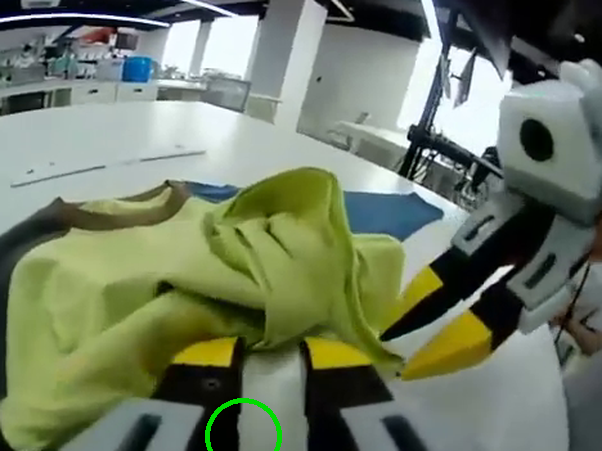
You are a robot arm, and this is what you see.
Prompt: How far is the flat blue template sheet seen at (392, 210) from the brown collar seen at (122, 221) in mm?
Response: It's about 352 millimetres.

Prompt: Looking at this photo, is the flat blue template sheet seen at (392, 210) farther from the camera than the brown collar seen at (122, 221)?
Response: yes

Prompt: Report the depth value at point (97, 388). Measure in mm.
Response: Estimated at 67 millimetres.

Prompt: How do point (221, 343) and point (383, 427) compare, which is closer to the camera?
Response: Point (383, 427) sits closer.

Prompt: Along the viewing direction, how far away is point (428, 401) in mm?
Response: Estimated at 124 millimetres.

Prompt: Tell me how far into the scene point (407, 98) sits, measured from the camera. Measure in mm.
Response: I'd say 4146 millimetres.

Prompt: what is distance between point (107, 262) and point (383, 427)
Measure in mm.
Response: It comes to 166 millimetres.

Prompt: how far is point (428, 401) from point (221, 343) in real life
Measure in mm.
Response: My estimate is 127 millimetres.

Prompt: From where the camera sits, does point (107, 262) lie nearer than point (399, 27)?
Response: yes

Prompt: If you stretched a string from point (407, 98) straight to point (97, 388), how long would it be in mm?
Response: Looks like 5083 millimetres.

